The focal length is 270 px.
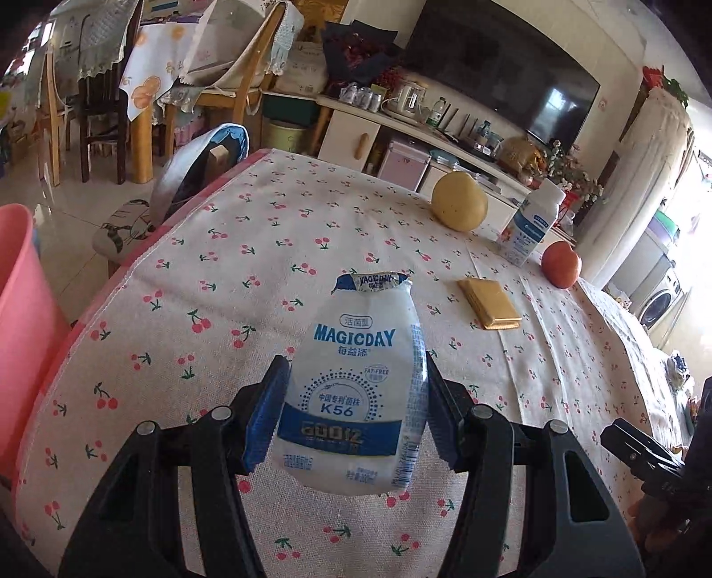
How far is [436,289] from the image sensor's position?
23.8 cm

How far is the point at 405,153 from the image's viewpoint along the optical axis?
1.19 meters

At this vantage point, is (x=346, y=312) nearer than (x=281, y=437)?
No

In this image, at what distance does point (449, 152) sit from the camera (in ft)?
3.92

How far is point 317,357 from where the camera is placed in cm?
10.3

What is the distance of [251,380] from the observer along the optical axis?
13.0cm

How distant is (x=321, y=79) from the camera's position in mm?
1099

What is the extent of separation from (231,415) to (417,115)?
1.53 m

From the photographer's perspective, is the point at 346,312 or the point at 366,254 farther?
the point at 366,254

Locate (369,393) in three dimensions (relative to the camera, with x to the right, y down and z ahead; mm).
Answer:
(6, 37, 93)

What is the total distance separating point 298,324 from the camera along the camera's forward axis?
0.17 m

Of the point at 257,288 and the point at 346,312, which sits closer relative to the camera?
the point at 346,312

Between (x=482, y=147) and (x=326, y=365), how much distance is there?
1.54 metres

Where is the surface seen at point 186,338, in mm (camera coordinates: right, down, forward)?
(-93, 27, 132)

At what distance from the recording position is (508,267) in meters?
0.33

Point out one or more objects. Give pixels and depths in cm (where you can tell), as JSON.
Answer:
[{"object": "pink bin", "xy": [20, 311]}, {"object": "TV cabinet", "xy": [401, 134], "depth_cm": 121.4}, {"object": "cherry-print tablecloth", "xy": [249, 267], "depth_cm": 18.5}]

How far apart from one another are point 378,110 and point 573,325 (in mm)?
1265

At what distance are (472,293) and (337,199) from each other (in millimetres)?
178
